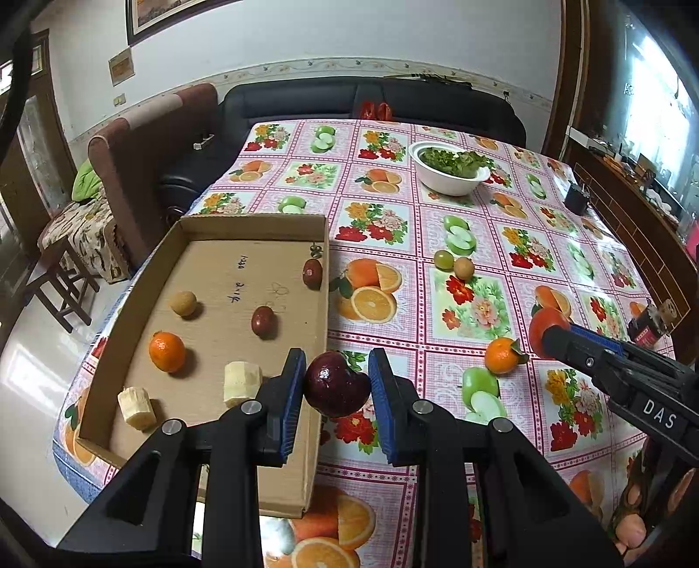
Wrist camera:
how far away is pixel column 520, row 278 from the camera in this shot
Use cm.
29.5 cm
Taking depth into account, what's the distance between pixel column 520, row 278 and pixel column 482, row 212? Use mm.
143 mm
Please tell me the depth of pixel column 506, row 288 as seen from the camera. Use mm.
285 mm
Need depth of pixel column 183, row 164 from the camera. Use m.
1.153 m
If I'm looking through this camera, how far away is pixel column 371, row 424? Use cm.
19.2 cm
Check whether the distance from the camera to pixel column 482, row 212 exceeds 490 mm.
no
